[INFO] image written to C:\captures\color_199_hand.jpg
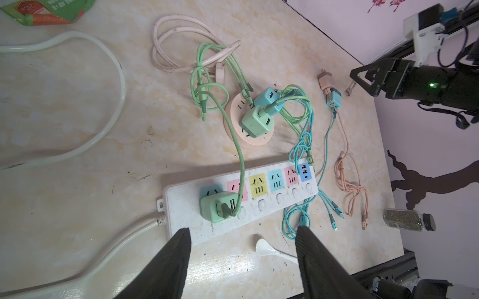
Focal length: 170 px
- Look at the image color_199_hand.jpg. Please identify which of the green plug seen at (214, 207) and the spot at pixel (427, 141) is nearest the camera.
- The green plug seen at (214, 207) is closer to the camera.
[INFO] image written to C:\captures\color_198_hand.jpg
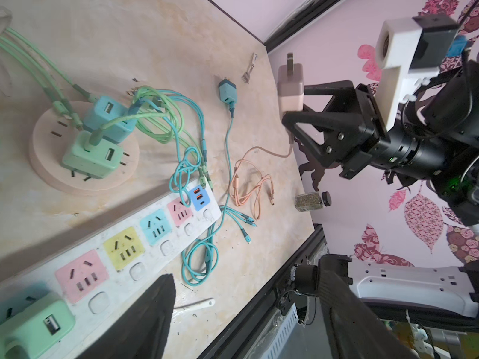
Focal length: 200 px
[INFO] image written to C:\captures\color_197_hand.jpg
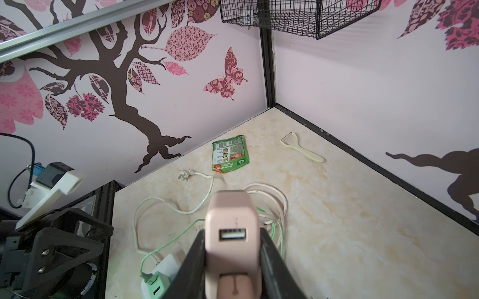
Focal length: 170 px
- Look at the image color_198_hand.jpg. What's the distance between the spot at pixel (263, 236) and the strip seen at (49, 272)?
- Looks like 38.9 centimeters.
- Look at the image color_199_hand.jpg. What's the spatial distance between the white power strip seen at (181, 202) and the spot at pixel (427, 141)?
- The distance is about 86.6 centimeters.
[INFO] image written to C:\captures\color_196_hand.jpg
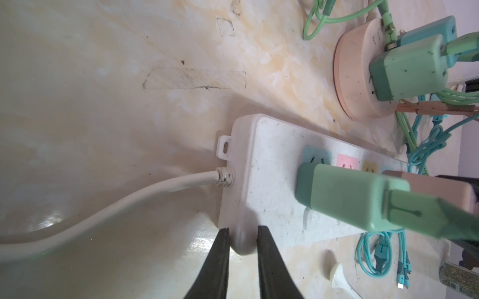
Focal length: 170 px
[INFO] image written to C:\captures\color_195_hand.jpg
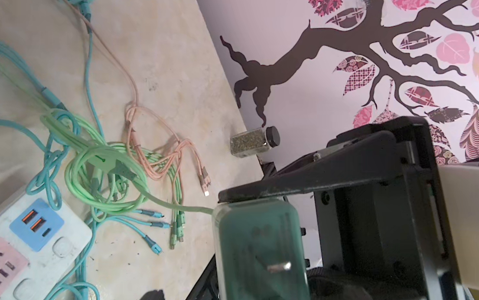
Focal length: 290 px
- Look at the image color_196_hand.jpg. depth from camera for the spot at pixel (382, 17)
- 17.6 centimeters.
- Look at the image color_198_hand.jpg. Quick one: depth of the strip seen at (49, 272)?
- Estimated at 19.0 centimeters.
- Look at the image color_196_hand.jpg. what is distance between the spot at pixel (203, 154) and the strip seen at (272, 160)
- Approximately 4.5 centimeters.
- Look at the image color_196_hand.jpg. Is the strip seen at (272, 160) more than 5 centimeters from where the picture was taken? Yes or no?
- Yes
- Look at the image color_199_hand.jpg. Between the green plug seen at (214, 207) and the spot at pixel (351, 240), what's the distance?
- roughly 43.2 centimeters
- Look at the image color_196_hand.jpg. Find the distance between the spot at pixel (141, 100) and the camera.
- About 9.3 centimeters from the camera.
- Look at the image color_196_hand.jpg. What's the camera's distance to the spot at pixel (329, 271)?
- 18.5 centimeters, roughly.
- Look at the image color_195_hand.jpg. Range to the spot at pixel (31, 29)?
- 34.2 centimeters, roughly.
